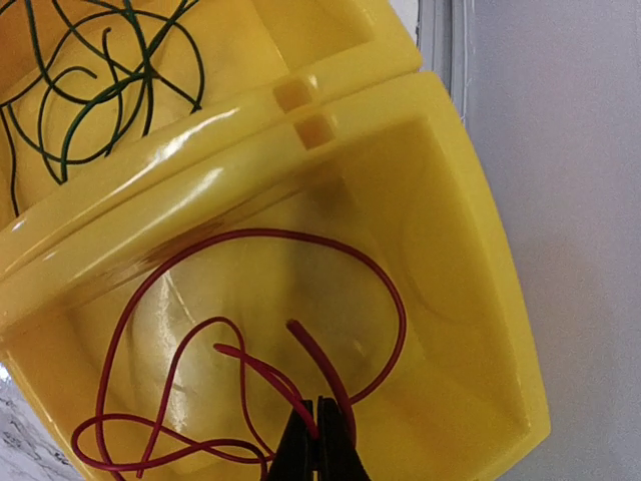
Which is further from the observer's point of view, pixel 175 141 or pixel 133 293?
pixel 133 293

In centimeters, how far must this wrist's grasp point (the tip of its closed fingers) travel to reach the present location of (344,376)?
6.0

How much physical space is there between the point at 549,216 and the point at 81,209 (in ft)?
0.555

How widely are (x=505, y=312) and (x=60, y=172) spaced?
0.177 meters

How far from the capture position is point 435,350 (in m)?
0.136

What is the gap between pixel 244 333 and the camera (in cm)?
14.4

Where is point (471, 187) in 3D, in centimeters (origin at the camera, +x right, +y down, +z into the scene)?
(3.7, -1.2, 7.5)

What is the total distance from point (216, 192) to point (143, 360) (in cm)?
11.2

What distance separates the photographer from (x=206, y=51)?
0.445 ft

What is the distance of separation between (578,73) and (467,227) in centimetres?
11.3

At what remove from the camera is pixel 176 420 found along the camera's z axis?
0.140 metres

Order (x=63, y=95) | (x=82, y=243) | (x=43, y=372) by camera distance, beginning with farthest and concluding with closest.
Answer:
(x=63, y=95) → (x=43, y=372) → (x=82, y=243)

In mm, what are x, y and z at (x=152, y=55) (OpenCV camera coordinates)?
(-73, -83, 131)

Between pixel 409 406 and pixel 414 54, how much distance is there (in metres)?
0.127

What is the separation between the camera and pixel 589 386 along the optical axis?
9.1 centimetres

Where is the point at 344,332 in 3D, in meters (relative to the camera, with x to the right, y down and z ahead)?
(0.014, 0.042, 0.150)

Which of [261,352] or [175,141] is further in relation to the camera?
[261,352]

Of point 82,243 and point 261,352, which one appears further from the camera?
point 261,352

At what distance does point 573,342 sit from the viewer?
105 millimetres

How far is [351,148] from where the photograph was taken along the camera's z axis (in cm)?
7.6

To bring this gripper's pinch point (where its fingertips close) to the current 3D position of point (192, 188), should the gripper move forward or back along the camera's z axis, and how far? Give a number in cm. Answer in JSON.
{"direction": "back", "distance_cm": 2.9}

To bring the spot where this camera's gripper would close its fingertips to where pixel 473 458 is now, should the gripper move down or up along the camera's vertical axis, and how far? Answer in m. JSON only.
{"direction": "down", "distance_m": 0.017}

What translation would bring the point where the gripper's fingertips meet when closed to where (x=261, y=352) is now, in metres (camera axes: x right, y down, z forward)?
(-0.023, -0.002, 0.052)

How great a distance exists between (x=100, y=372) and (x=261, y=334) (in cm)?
8.1

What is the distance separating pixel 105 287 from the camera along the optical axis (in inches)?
5.07

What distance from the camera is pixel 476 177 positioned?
75mm

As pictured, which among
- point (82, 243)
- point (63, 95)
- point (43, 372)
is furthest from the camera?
point (63, 95)
